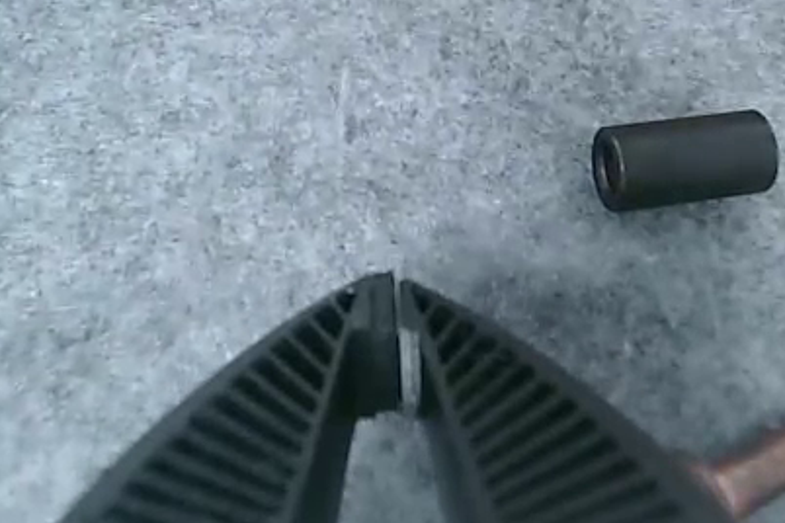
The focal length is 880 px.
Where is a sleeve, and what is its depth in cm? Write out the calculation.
Location: (684, 159)
Edge pixels: (594, 171), (778, 148)
Span in the image = sqrt((778 - 594)^2 + (171 - 148)^2) = 185 px
True span ≈ 3.7 cm
Distance = focal length * true span / span in the image = 880 * 3.7 / 185 = 17.6 cm
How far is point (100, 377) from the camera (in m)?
0.166
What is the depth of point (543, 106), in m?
0.199
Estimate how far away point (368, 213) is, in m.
0.185
